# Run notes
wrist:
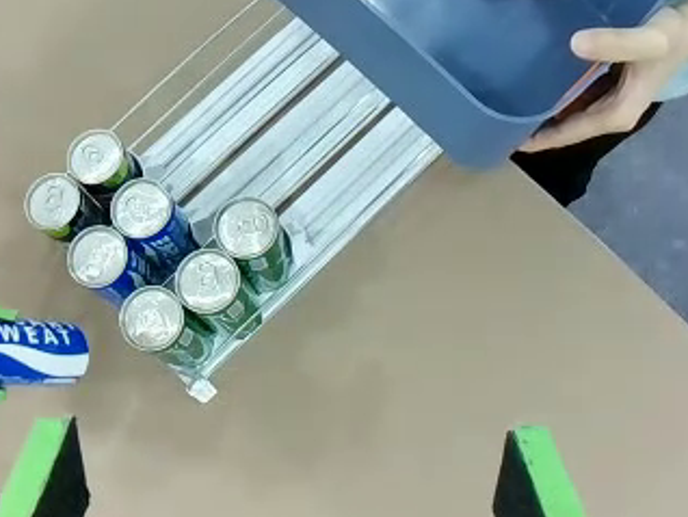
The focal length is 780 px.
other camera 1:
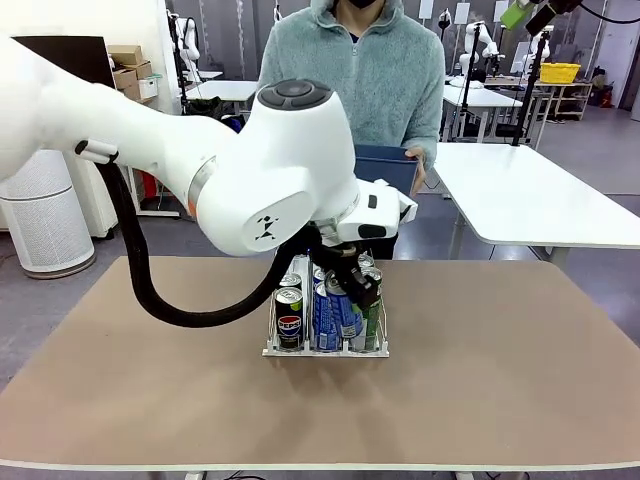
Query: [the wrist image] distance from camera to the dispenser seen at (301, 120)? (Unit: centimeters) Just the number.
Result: 77.8
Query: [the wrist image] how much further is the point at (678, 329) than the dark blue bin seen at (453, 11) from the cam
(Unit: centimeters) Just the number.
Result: 14.5
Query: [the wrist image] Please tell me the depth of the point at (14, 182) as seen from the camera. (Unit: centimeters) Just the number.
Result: 77.6
